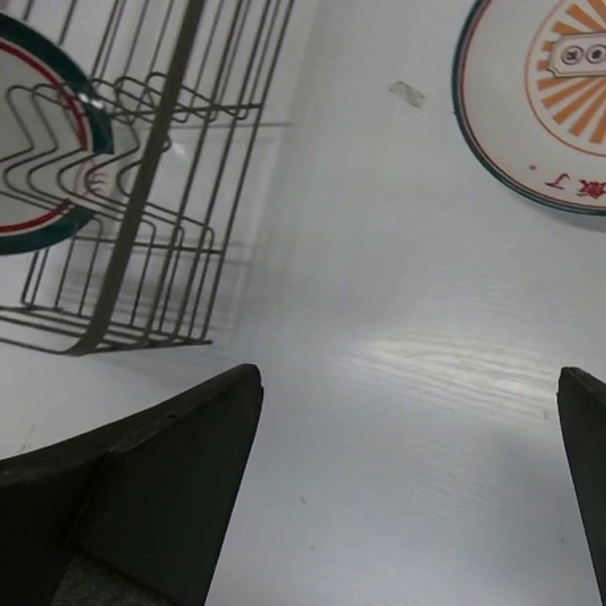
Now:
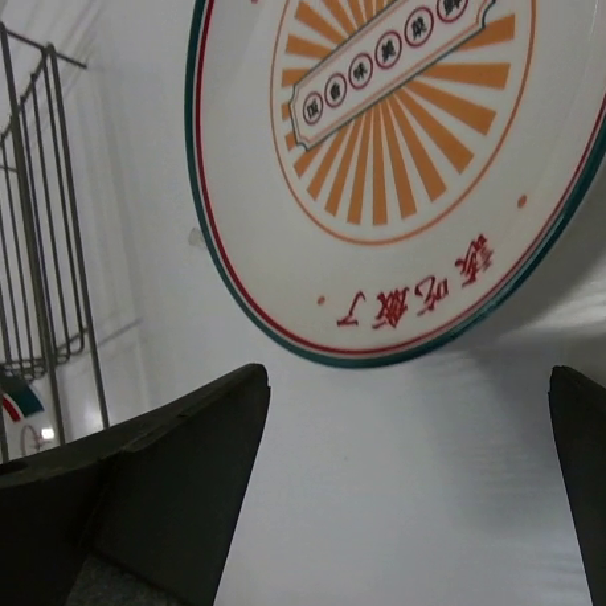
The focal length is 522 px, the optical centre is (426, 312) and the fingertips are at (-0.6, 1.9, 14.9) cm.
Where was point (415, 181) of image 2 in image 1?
out of view
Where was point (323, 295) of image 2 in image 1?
[535, 165]
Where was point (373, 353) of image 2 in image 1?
[577, 205]
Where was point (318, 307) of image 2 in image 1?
[529, 170]
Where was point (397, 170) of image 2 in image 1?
out of view
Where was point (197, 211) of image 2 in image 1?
[452, 78]
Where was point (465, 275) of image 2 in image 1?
out of view
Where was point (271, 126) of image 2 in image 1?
[529, 49]
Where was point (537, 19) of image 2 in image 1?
out of view
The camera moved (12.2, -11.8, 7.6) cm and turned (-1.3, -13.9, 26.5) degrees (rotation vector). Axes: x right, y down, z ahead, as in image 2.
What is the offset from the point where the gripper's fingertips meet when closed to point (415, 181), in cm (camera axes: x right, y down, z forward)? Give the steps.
In image 1: out of view, so can't triangulate
Depth ≈ 17.6 cm
Right of the camera = (x - centre x) · depth / focal length = (415 - 426) · 17.6 / 522 = -0.4 cm
Down from the camera = (y - centre y) · depth / focal length = (181 - 312) · 17.6 / 522 = -4.4 cm
From the fingertips = (right, down, depth) - fingertips = (-0.4, -4.4, 17.6) - (-0.6, 1.9, 14.9) = (0.2, -6.3, 2.7) cm
Between the fingers? no
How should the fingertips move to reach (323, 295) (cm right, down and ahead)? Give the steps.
In image 1: (535, 165)
Lens distortion: small
Corrected for the turn = (535, 165) rotated by (1.3, 13.9, -26.5) degrees = (584, 76)
Disparity in x = 584 - 323 = 261 px
Pixels from centre = 584 - 426 = 158 px
Depth = (focal length · move right - pixels from centre · move ahead) / disparity = (522 · 12.2 - 158 · 7.6) / 261 = (6368.4 - 1200.8) / 261 = 5167.6 / 261 = 19.8 cm
Right of the camera = (x - centre x) · depth / focal length = (323 - 426) · 19.8 / 522 = -3.9 cm
Down from the camera = (y - centre y) · depth / focal length = (295 - 312) · 19.8 / 522 = -0.6 cm
From the fingertips = (right, down, depth) - fingertips = (-3.9, -0.6, 19.8) - (-0.6, 1.9, 14.9) = (-3.3, -2.5, 4.9) cm
Between the fingers? no
